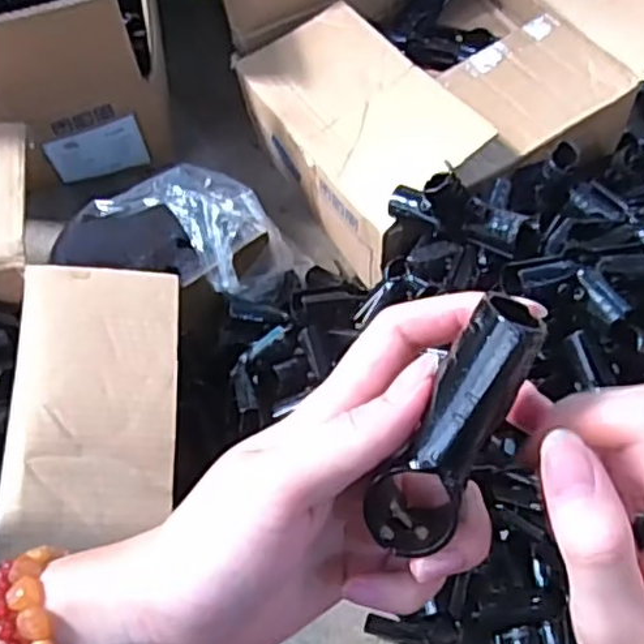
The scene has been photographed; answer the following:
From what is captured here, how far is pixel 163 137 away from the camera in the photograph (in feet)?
2.909

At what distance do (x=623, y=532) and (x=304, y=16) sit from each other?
75.3 centimetres

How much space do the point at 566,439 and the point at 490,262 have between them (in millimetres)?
451

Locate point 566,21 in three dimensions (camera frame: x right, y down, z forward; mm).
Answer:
(258, -316, 821)

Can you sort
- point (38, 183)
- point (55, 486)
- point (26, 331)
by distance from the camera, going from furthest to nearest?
point (38, 183) → point (26, 331) → point (55, 486)

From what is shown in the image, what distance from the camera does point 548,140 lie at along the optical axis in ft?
2.407

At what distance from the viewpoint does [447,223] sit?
647 millimetres

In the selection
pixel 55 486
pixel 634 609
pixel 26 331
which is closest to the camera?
pixel 634 609

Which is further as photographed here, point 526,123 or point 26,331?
point 526,123

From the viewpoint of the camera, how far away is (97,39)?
71.8 centimetres

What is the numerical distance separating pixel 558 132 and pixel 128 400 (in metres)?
0.468

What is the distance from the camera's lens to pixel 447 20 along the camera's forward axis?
90.7 centimetres

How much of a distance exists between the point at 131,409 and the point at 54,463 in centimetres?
7.3

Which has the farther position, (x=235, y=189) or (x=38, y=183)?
(x=38, y=183)

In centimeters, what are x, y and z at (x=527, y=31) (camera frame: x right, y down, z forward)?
(21.7, -30.5, 82.3)

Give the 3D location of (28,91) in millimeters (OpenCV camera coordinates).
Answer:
(-282, -220, 753)

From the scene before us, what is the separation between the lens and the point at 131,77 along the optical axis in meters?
0.783

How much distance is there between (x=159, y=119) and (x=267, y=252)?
0.231 m

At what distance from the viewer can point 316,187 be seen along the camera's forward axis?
0.776 meters

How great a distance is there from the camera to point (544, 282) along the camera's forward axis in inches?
23.46

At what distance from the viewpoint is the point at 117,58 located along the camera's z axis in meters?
0.750

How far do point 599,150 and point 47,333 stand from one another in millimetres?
577

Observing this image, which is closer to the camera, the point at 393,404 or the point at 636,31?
the point at 393,404
